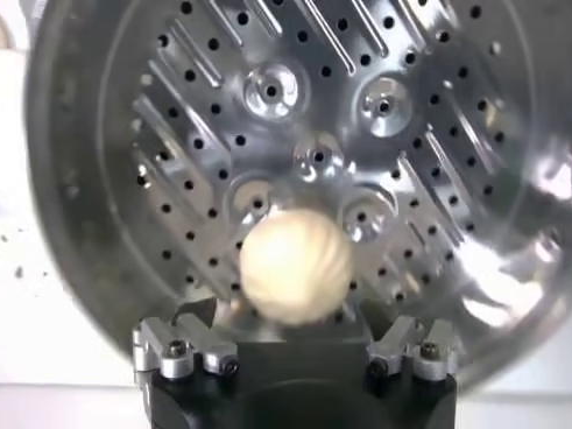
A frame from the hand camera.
<question>Looking at this photo, is the point at (247,50) or the point at (450,259) farther from where the picture was taken?
(A) the point at (450,259)
(B) the point at (247,50)</question>
<answer>(A) the point at (450,259)</answer>
<question>Looking at this photo, is the point at (417,115) or the point at (56,389) farther from where the picture was taken?
(A) the point at (56,389)
(B) the point at (417,115)</question>
<answer>(A) the point at (56,389)</answer>
<question>From the camera, how far is the bun at pixel (295,266)?
(A) 117 millimeters
(B) 469 millimeters
(C) 234 millimeters
(D) 58 millimeters</question>
<answer>(C) 234 millimeters</answer>
